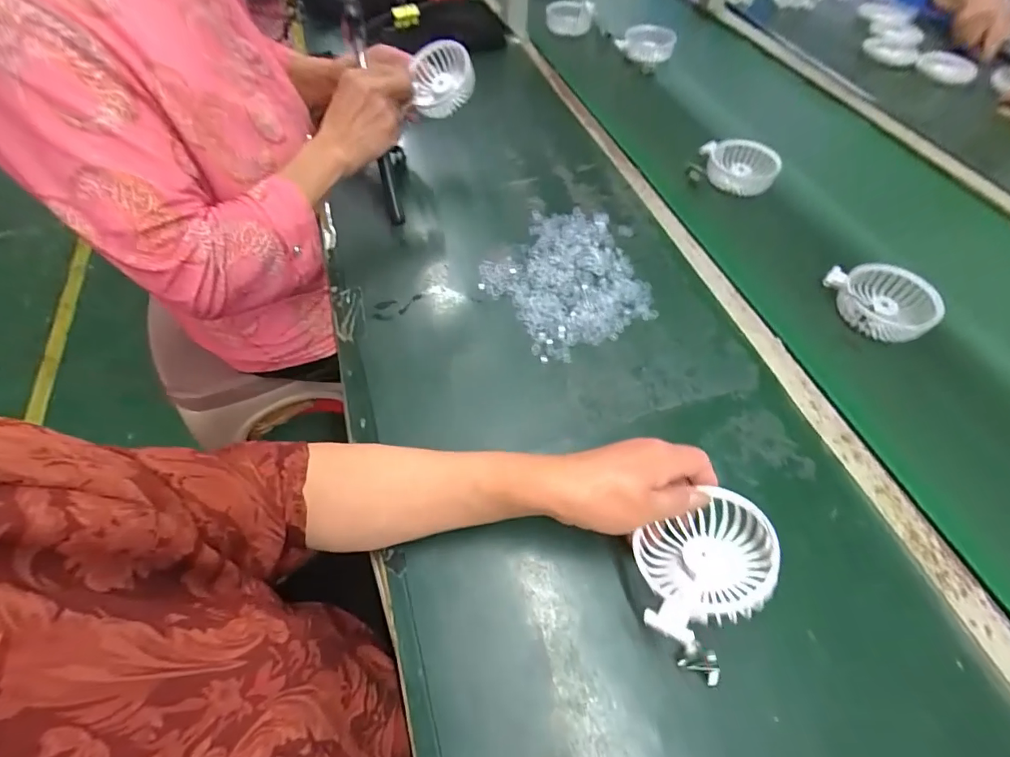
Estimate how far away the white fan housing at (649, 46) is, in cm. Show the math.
Edge pixels: (614, 42), (676, 42)
Real size ≈ 11.1 cm
Size in pixels = 676 - 614 = 62 px
Focal length ≈ 460 px
Distance = focal length * real size / size in pixels = 460 * 11.1 / 62 = 82.4 cm
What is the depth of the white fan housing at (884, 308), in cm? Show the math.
Edge pixels: (826, 273), (934, 327)
Real size ≈ 12.9 cm
Size in pixels = sqrt((934 - 826)^2 + (327 - 273)^2) = 121 px
Distance = focal length * real size / size in pixels = 460 * 12.9 / 121 = 49.0 cm
